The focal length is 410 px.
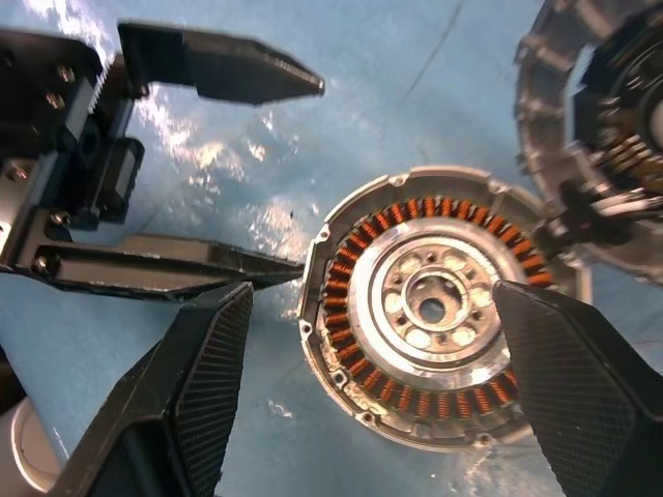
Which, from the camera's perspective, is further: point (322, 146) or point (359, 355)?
point (322, 146)

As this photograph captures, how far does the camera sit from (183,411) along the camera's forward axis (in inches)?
2.47

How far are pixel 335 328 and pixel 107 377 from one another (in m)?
0.105

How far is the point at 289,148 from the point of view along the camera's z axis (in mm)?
198

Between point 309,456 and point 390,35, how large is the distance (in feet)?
0.659

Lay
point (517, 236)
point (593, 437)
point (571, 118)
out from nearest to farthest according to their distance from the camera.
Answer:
point (593, 437)
point (571, 118)
point (517, 236)

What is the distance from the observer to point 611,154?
10.9 cm

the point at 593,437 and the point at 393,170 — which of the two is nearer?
the point at 593,437

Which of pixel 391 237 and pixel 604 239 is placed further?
pixel 391 237

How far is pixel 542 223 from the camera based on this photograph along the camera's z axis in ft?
0.434

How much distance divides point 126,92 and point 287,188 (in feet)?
0.254

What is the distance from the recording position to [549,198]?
127mm

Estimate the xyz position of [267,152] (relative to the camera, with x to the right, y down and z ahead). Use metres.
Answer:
(-0.029, -0.047, 0.199)

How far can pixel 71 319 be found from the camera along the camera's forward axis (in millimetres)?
184

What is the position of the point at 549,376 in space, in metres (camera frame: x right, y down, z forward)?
(0.043, 0.025, 0.079)

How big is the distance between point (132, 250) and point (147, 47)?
0.254 ft

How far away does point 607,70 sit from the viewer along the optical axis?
0.102 metres

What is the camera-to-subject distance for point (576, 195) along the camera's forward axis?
0.389 ft

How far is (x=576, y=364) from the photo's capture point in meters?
0.071

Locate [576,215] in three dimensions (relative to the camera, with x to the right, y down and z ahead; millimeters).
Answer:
(73, -10, 120)

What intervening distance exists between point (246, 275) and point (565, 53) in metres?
0.106

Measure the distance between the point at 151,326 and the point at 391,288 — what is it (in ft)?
0.349

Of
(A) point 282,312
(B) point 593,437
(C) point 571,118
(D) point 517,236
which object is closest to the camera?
(B) point 593,437
